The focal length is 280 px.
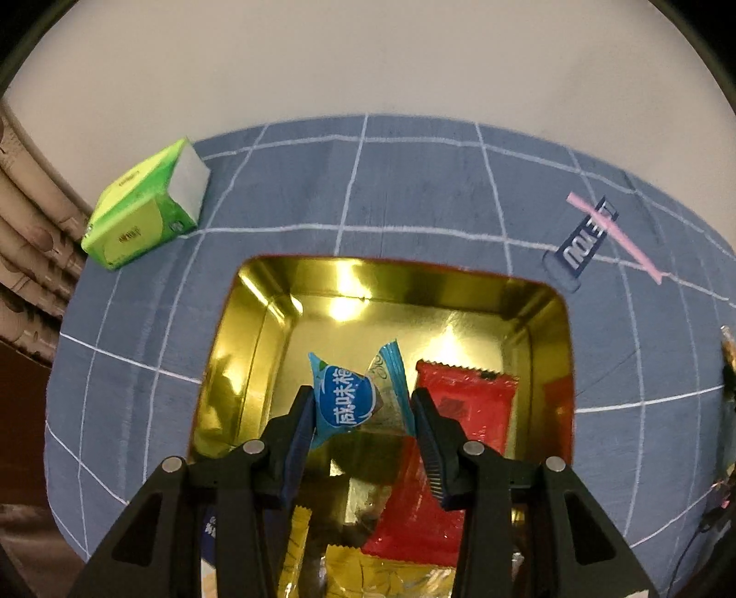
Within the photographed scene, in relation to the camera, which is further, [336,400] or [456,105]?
[456,105]

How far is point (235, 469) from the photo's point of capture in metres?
0.06

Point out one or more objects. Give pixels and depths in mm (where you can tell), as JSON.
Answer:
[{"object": "red snack packet", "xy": [451, 414]}, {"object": "open gold tin", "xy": [276, 295], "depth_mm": 172}, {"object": "cloth", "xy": [584, 239], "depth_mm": 182}, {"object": "pink strip", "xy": [617, 237]}, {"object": "small blue candy packet", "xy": [350, 400], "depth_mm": 105}, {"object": "green tissue pack", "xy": [143, 207], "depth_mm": 173}]

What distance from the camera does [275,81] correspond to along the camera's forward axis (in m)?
0.23

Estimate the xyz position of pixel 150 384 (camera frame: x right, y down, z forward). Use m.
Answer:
(-0.163, 0.051, 0.167)

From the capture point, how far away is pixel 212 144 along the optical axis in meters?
0.28

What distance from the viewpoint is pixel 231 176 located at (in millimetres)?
242

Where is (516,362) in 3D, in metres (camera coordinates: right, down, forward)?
(0.094, 0.028, 0.154)

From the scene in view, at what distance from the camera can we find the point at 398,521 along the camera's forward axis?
0.10m

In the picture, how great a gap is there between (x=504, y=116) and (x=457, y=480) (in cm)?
34.4

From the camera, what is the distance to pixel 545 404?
125mm

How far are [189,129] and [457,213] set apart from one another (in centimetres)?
37.8

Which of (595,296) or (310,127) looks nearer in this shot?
(595,296)

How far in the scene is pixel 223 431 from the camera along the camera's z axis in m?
0.13

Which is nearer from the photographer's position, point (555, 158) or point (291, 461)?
point (291, 461)

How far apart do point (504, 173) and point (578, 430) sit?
0.22 m

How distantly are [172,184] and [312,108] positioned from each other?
0.18 m

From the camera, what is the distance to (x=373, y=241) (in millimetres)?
194
